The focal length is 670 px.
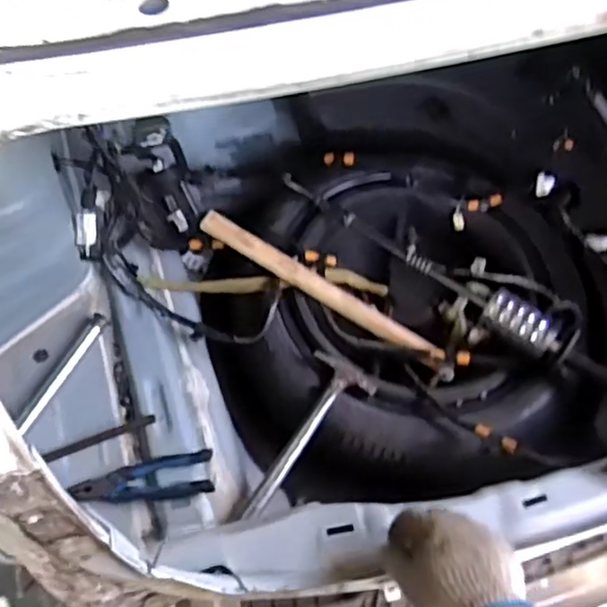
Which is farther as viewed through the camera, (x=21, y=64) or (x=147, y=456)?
(x=147, y=456)

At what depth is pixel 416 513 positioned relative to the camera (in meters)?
0.618

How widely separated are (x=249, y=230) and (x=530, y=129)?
0.584 meters

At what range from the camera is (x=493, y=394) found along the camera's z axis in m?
0.998

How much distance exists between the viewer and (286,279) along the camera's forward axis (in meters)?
1.025

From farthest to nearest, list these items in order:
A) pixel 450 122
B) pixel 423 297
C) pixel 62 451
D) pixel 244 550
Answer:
1. pixel 450 122
2. pixel 423 297
3. pixel 62 451
4. pixel 244 550

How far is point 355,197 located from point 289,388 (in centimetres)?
40.4

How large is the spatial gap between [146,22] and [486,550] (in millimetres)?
503

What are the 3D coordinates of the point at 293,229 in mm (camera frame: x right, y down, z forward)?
(-16, -119, 1075)

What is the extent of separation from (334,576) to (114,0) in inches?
21.63

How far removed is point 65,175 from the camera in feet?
3.487

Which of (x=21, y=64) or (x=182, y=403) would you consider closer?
(x=21, y=64)

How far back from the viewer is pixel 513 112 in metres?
1.272

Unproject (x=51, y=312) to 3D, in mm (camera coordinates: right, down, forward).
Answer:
(-375, 13, 983)

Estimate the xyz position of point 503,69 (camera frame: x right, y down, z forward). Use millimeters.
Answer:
(395, -463, 1311)

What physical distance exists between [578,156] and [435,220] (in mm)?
310

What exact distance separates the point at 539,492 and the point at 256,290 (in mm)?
493

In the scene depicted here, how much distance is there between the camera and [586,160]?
1222mm

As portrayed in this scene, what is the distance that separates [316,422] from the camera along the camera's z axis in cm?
92.4

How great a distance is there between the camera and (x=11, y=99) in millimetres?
460

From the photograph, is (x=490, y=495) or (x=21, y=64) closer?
(x=21, y=64)

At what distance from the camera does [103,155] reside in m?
0.940

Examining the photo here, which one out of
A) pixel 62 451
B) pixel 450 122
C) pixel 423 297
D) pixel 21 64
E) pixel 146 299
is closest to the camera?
pixel 21 64
